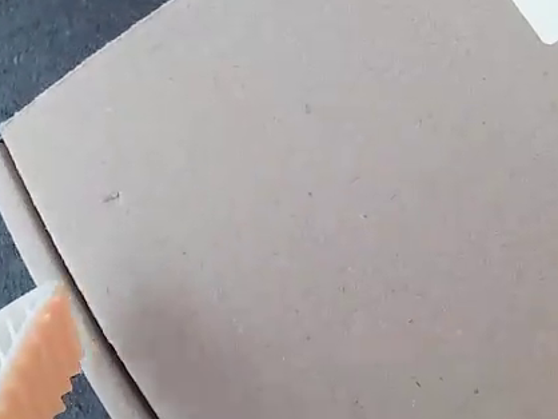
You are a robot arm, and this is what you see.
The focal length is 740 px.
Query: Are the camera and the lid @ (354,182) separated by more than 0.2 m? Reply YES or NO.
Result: NO
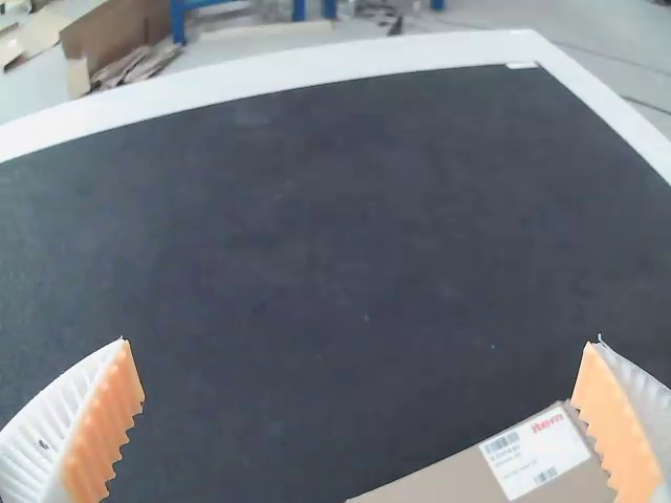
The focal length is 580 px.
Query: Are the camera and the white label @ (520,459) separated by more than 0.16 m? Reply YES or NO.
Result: YES
